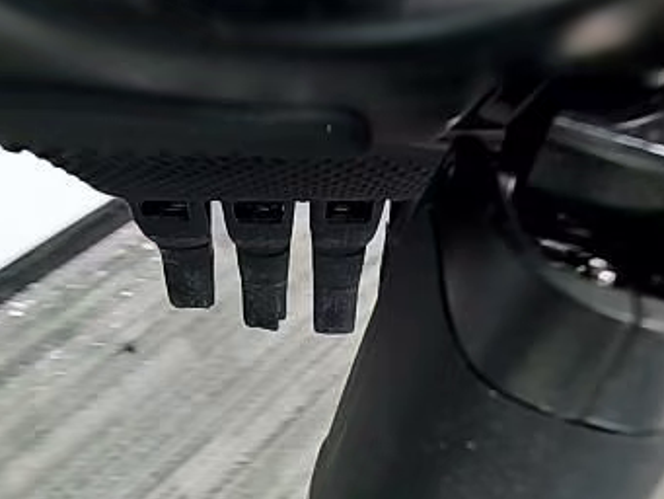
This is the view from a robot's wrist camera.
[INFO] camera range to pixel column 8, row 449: 0.49 m.
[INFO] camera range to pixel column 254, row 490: 0.56 m.
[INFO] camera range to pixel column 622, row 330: 0.05 m.
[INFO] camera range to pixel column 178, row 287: 0.15 m.
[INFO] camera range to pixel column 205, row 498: 0.54 m.
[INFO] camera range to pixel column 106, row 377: 0.53 m.
